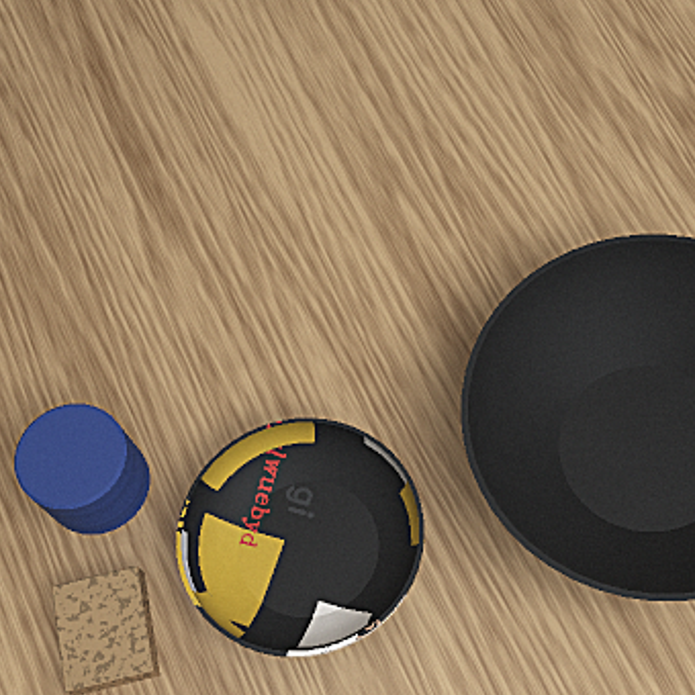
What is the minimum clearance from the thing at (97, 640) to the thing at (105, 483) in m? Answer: 0.024
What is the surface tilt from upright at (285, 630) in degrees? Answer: 58
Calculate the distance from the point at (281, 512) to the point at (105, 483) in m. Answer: 0.082
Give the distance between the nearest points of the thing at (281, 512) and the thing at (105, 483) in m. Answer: 0.029
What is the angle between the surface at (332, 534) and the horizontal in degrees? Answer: 0
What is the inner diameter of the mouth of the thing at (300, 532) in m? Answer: 0.108
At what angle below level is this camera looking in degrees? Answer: 63
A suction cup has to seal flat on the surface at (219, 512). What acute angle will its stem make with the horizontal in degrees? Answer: 53
